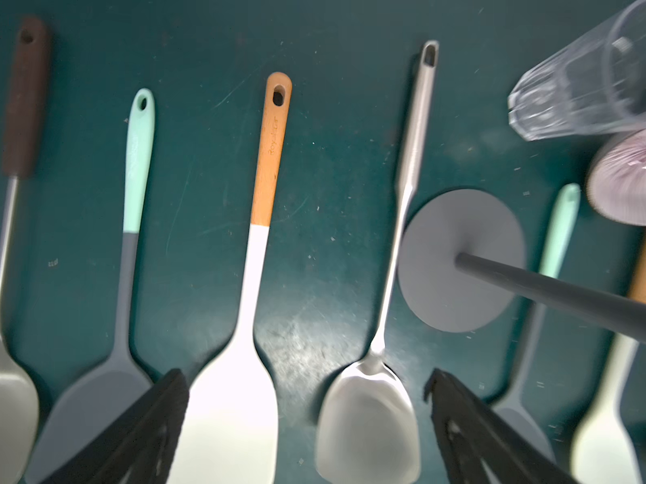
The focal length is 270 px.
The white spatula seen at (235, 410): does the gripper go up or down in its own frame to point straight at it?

Down.

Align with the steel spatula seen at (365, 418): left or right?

right

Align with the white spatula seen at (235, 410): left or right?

left

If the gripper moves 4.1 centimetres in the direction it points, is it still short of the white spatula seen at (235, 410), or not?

Yes.

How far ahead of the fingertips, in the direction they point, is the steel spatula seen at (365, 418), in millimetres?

Approx. 109 millimetres.

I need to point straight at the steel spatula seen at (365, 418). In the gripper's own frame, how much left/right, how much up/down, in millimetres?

Right: 60 millimetres / down: 202 millimetres.

